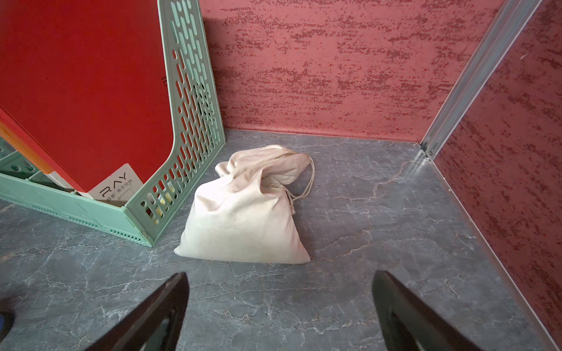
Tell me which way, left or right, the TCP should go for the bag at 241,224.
left
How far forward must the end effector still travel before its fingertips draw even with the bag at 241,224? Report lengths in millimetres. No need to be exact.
~111 mm
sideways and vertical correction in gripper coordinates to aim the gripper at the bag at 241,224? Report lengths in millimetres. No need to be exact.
left by 43 mm, then down by 61 mm
